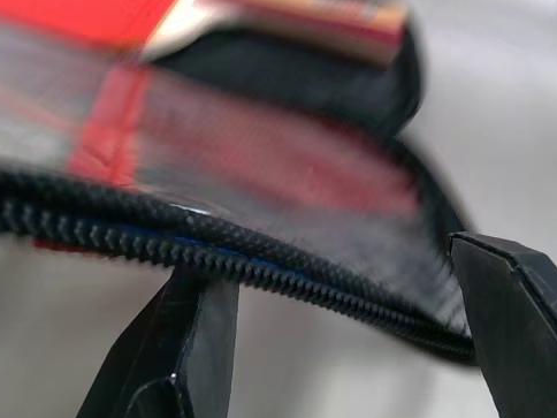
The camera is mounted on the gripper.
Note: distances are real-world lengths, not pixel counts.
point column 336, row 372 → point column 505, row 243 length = 2.3in
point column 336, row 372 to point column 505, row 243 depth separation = 1.4in
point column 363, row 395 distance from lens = 4.7in
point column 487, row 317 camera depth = 3.3in
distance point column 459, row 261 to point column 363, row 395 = 1.9in
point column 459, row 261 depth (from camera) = 3.8in
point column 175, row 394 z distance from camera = 2.5in
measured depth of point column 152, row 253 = 2.8in
